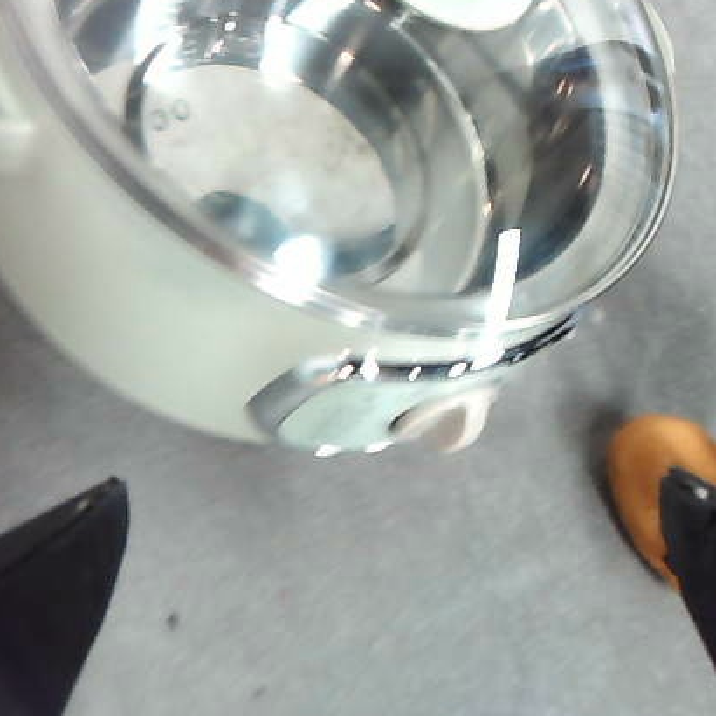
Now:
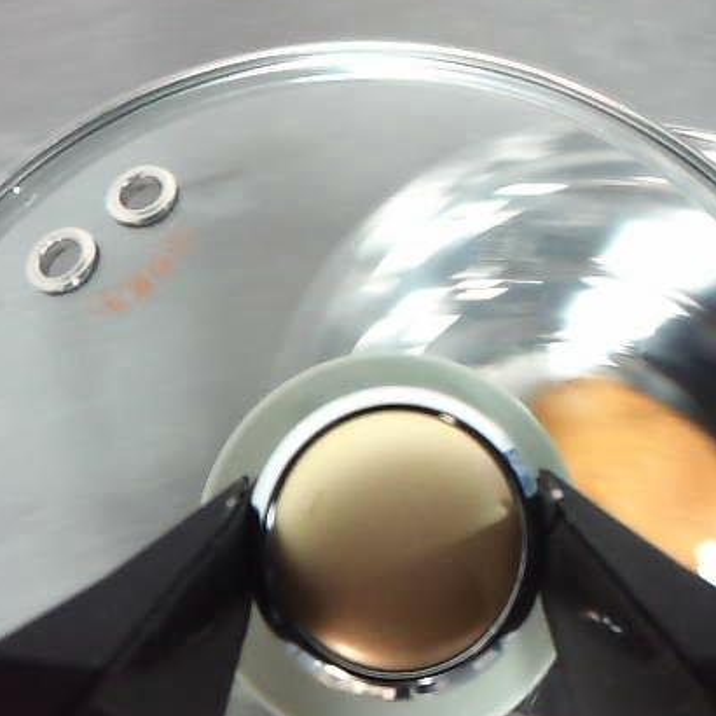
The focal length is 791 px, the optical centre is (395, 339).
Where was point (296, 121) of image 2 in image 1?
out of view
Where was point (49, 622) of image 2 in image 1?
on the gripper
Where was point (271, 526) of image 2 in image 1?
moved
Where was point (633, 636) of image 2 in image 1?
on the gripper
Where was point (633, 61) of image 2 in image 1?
out of view
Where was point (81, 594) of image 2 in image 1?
on the gripper
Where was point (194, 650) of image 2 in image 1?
on the gripper
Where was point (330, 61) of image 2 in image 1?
out of view
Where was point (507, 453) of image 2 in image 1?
moved
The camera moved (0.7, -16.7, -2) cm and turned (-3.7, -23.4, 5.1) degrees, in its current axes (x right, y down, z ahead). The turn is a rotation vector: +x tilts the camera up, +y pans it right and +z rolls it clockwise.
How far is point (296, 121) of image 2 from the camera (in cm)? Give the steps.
Same point in image 1: out of view, so can't triangulate
Depth ≈ 39.7 cm
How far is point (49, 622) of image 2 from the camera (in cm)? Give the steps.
Same point in image 1: it moves with the camera, so can't triangulate
Depth ≈ 8.4 cm
